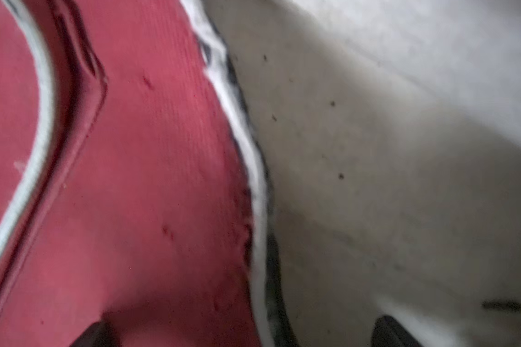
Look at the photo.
Relative to where the gripper currently aims, the maroon paddle cover located at (x=123, y=145) lies 3.3 centimetres left and 5.2 centimetres up.
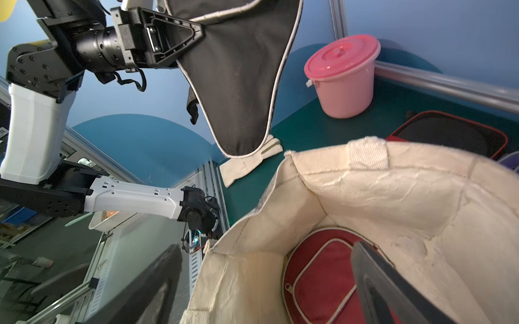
Relative to where the gripper currently aims, the black paddle cover located at (x=241, y=84) lies 2.6 centimetres left and 5.8 centimetres up.
